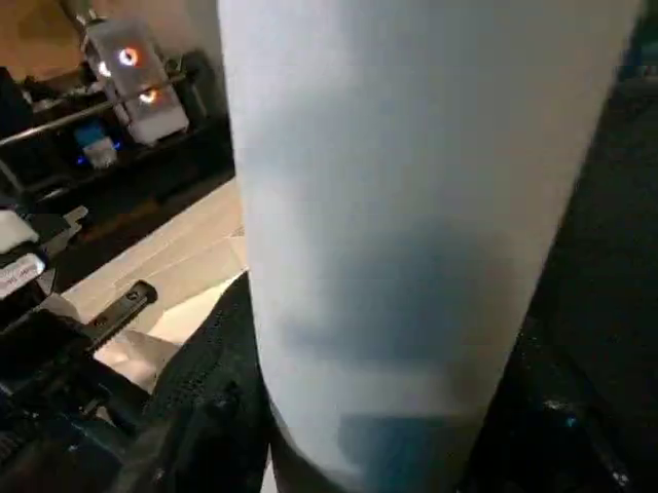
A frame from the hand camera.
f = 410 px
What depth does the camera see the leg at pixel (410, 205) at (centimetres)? 4.6 centimetres.
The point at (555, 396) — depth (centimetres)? 6.5 centimetres.
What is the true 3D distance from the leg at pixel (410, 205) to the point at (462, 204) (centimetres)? 0.6 centimetres.
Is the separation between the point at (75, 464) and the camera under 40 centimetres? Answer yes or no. Yes.
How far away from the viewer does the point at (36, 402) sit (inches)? 7.7 inches.
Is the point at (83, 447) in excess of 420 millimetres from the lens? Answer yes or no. No.
